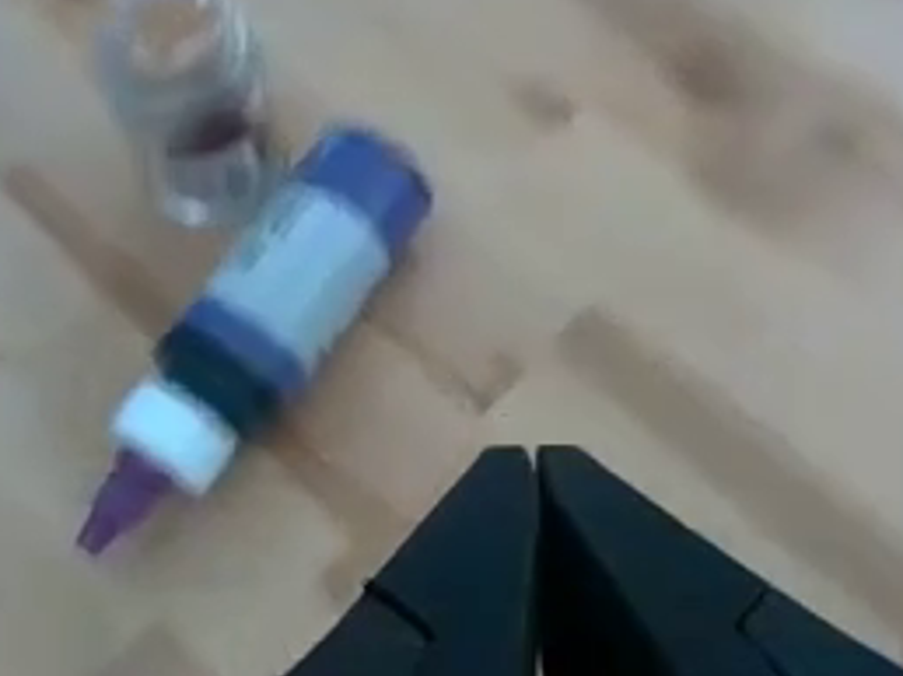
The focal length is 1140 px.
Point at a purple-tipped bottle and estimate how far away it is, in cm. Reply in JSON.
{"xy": [264, 327], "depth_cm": 26.5}
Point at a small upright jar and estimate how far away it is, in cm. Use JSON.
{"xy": [183, 85], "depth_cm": 27.2}
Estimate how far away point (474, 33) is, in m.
0.342
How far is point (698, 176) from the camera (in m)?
0.313
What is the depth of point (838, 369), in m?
0.284
